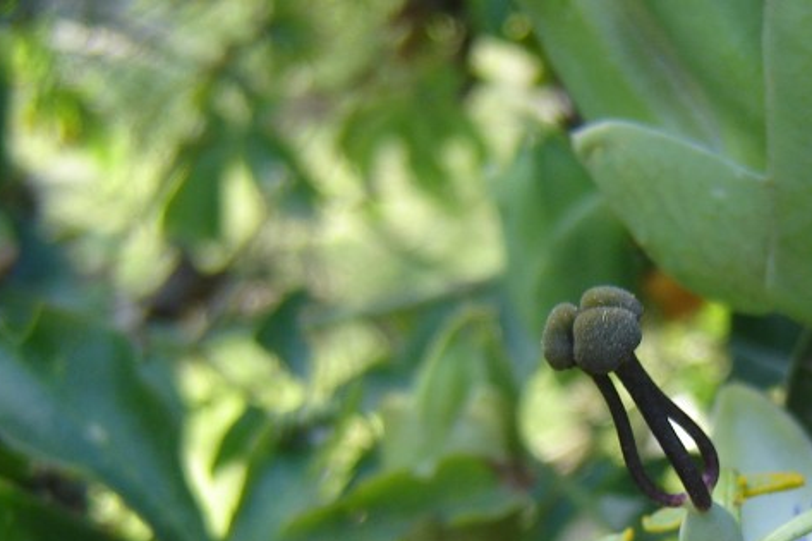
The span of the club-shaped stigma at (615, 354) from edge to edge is 0.4cm.
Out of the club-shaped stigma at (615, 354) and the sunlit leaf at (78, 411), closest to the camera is the club-shaped stigma.
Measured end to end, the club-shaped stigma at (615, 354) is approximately 1.8cm.
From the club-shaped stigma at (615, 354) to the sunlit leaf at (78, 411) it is 8.6cm.
